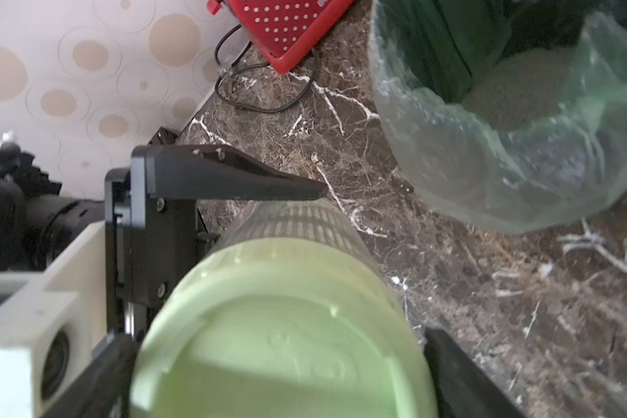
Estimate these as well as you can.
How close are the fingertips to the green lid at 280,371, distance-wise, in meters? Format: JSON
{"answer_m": 0.012}
